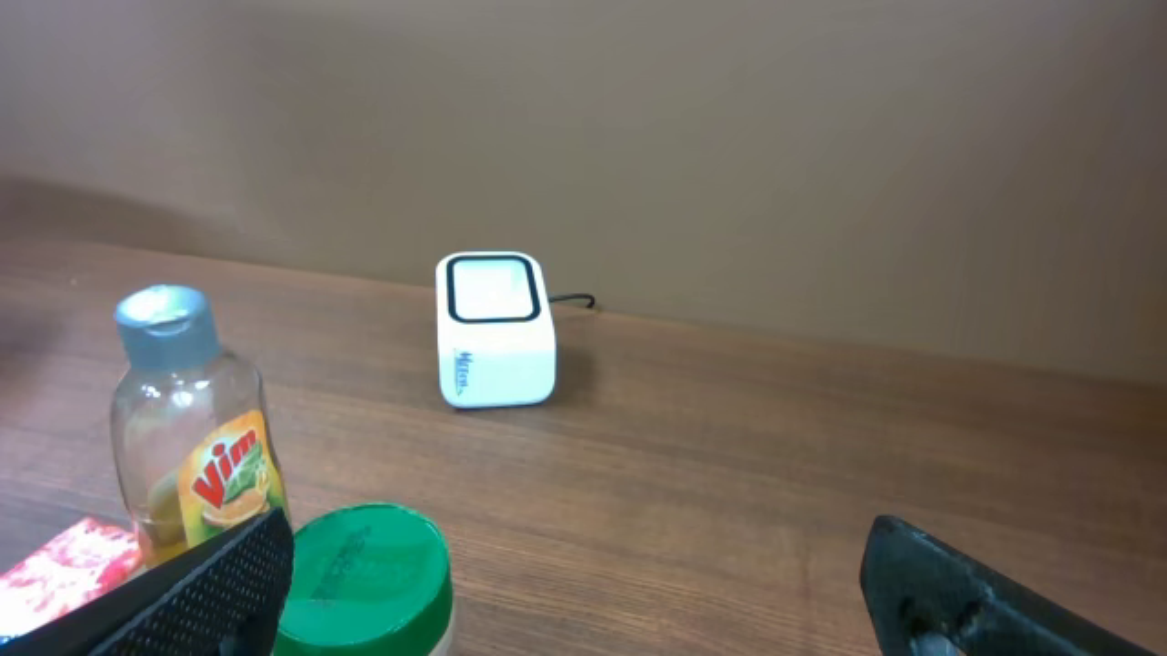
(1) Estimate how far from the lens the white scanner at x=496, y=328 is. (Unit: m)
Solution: About 0.448 meters
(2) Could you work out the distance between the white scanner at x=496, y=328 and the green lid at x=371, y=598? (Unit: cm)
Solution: About 26.2 centimeters
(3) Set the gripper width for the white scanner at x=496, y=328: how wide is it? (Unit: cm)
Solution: About 8.8 centimeters
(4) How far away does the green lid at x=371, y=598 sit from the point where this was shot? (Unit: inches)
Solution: About 8.0 inches
